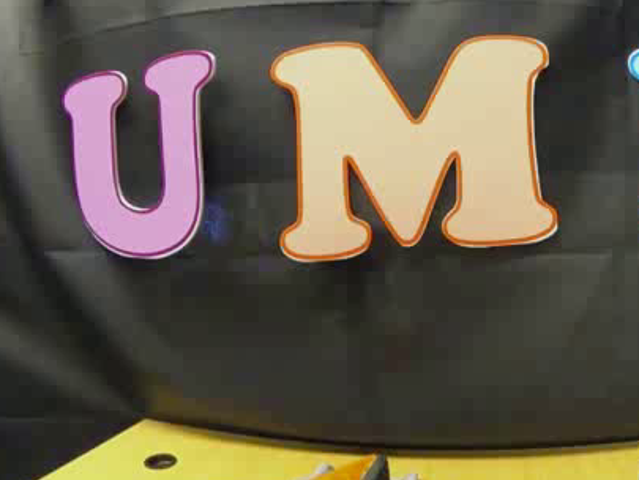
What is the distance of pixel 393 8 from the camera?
0.653 metres

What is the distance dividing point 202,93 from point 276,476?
0.610 metres

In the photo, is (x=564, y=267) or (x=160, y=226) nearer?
(x=564, y=267)

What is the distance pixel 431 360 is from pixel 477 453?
0.171m

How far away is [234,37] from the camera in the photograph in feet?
2.282

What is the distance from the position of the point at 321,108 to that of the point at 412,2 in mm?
217

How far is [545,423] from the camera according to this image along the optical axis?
610 millimetres

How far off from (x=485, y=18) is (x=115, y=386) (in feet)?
2.903

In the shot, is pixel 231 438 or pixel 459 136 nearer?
pixel 459 136

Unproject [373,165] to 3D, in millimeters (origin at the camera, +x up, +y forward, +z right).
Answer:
(112, 667, 69)

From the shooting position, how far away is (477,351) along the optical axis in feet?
2.108

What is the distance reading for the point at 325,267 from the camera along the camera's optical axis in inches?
27.62

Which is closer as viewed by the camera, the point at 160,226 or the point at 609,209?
the point at 609,209

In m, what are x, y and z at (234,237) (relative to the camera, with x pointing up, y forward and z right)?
(0.004, 0.728, -0.125)

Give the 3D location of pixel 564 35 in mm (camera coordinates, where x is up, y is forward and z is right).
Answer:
(340, 608, 323)

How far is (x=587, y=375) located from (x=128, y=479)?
27.32 inches

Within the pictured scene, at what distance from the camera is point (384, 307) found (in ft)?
2.239

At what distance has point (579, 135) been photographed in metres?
0.609

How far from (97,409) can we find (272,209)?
536mm

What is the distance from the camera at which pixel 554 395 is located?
1.989 ft

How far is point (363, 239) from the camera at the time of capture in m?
0.674
